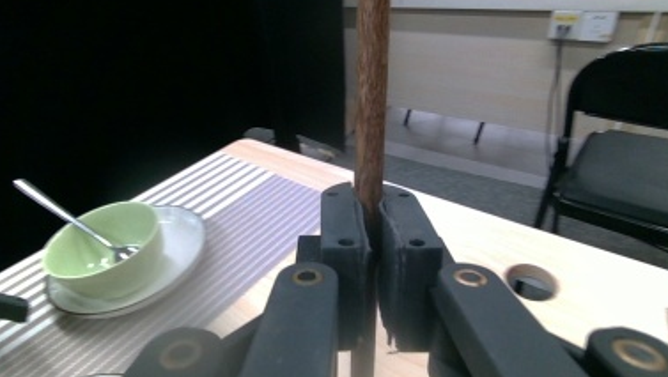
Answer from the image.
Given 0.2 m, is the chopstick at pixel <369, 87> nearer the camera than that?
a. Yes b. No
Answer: a.
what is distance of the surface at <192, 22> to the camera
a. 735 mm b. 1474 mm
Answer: b.
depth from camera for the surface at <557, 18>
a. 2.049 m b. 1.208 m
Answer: b.
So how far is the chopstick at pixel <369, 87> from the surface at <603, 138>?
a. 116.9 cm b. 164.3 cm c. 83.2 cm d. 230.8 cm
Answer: a.
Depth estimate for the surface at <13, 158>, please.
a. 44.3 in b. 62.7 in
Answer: a.
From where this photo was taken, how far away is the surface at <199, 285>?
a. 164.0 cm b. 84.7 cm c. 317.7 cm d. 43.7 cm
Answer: d.
